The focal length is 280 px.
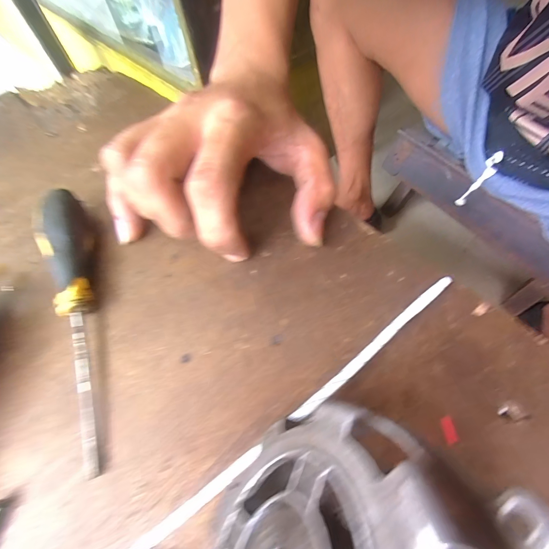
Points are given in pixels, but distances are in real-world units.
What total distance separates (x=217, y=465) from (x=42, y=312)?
0.379 ft

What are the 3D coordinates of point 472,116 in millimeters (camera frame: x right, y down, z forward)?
(276, -220, 395)

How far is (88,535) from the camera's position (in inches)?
4.05

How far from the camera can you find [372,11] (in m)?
0.388

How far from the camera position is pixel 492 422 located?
0.113 meters

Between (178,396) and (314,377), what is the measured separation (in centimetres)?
6.0

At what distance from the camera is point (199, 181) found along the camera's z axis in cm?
11.5

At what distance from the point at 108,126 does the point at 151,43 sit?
1.539ft

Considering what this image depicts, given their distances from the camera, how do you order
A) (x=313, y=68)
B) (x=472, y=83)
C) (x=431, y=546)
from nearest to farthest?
(x=431, y=546), (x=472, y=83), (x=313, y=68)

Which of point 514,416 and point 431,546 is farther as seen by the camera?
point 514,416

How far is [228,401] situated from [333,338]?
0.178 ft

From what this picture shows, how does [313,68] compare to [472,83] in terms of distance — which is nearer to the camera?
[472,83]

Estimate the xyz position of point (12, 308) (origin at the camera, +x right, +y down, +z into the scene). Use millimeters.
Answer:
(-135, 18, 146)

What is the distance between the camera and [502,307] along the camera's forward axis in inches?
25.04

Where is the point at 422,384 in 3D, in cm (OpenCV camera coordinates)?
(6.3, 4.7, 12.1)

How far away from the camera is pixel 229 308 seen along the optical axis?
14.1 cm

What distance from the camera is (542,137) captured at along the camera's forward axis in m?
0.319

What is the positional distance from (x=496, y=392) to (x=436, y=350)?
0.086ft

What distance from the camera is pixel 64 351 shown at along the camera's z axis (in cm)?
13.5

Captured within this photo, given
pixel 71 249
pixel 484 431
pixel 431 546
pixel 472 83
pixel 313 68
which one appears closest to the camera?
pixel 431 546

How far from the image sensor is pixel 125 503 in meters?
0.106

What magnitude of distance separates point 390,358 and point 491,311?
55 mm
